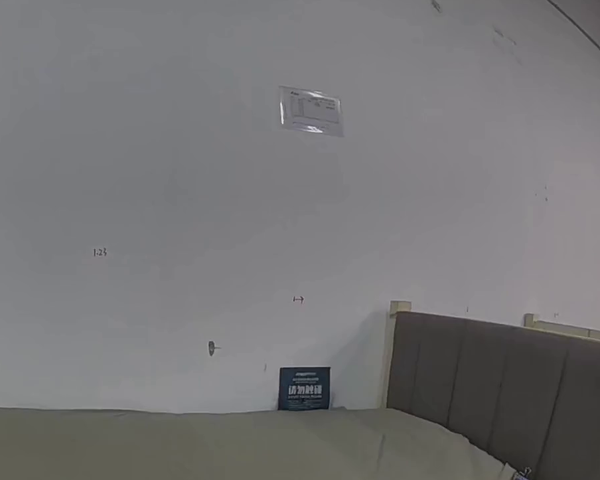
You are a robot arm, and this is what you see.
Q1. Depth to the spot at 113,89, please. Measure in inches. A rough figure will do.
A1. 42

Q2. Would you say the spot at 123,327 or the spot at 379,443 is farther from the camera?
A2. spot at 123,327

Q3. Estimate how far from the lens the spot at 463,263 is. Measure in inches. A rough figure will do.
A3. 57

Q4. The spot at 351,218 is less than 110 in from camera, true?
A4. yes

